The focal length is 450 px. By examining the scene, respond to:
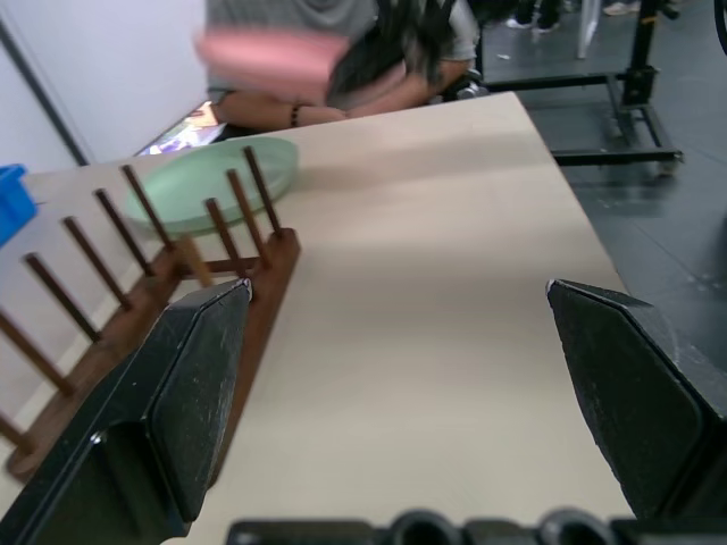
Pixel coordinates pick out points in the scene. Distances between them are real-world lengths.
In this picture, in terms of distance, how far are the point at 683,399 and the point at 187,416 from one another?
7.3 cm

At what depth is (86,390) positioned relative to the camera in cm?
27.1

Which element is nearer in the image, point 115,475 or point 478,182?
point 115,475

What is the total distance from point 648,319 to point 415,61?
0.926ft

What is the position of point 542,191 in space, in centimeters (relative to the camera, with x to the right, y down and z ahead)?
(14.9, -7.0, 37.0)

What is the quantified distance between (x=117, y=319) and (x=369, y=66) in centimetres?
25.1

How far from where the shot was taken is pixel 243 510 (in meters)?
0.206

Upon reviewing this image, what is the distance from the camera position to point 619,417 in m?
0.077

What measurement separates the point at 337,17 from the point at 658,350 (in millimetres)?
941

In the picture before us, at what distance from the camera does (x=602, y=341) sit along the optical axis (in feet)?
0.267

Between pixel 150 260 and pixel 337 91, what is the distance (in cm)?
20.4

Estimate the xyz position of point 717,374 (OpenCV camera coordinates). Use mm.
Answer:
(51, 14, 63)

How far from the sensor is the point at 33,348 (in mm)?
251

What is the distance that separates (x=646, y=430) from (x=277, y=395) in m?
0.214

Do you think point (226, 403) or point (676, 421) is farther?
point (226, 403)

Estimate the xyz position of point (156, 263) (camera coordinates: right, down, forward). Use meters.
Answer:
(-0.168, -0.010, 0.366)

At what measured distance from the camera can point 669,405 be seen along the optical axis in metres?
0.066

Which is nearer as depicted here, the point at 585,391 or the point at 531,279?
the point at 585,391

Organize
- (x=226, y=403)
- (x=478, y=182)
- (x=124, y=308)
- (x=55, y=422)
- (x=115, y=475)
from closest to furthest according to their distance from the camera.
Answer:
(x=115, y=475) < (x=226, y=403) < (x=55, y=422) < (x=124, y=308) < (x=478, y=182)

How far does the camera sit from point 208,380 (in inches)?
3.02

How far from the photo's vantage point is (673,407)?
6.5 centimetres

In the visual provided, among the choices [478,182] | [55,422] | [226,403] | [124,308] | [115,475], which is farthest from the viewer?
[478,182]

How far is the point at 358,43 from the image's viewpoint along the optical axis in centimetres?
30.8
